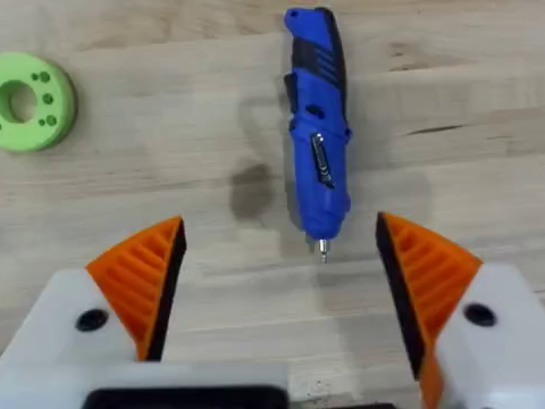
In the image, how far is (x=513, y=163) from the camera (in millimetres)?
401

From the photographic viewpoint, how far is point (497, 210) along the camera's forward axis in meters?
0.408

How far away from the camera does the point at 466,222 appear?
0.410 m

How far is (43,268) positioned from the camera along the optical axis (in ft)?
1.367

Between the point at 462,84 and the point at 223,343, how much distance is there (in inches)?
13.66

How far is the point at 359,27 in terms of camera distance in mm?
382

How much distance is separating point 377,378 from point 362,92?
29.2cm

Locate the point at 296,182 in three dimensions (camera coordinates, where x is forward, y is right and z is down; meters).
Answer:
(0.370, 0.022, -0.020)

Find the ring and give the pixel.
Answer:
(22, 101)

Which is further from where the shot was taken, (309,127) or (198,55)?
(198,55)

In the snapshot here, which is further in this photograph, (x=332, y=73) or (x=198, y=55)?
(x=198, y=55)

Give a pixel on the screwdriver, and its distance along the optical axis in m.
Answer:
(316, 125), 0.355 m

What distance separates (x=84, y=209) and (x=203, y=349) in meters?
0.185

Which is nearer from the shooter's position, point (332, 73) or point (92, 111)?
point (332, 73)

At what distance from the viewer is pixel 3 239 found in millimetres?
412

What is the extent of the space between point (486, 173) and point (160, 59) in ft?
1.082

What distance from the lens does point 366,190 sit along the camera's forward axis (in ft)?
1.329

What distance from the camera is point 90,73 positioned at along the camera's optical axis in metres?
0.387

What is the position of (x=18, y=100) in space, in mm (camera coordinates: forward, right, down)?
(389, -238, -98)
